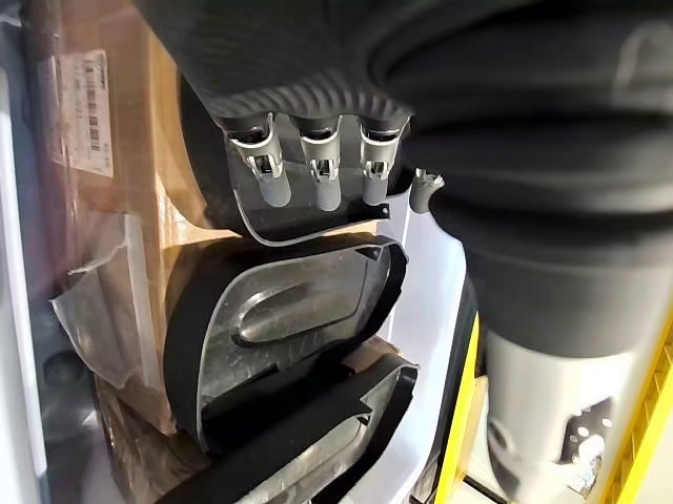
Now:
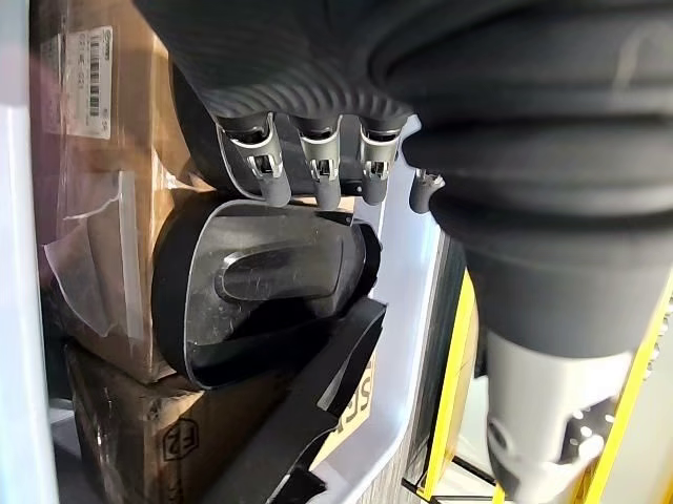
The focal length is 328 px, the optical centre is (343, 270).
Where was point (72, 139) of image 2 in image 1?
[75, 172]
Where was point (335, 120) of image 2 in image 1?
on the gripper
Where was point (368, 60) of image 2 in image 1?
on the gripper
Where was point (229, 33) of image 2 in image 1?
on the gripper
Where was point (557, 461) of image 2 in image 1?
on the gripper
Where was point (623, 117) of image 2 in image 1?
on the gripper
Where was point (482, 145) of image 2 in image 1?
on the gripper
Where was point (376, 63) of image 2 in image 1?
on the gripper
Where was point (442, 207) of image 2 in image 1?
on the gripper
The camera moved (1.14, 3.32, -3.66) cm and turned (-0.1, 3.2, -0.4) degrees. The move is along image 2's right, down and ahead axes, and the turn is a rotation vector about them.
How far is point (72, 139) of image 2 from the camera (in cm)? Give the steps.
Match in image 1: (75, 172)
Lens distortion: small
With the camera's turn undone = (75, 172) rotated by (0.1, -3.2, 0.4) degrees = (44, 164)
Disparity in x = 44 − 72 = -28 px
Pixels from centre = 44 − 343 = -299 px
Depth = (focal length × move right − pixels from centre × move ahead) ÷ disparity = (328 × 1.14 − (-299) × (-3.66)) ÷ (-28) = (373.92 − 1094.34) ÷ (-28) = -720.42 ÷ (-28) = 25.7 cm
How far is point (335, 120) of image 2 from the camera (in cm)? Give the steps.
Match in image 1: it moves with the camera, so can't triangulate
Depth ≈ 12.7 cm
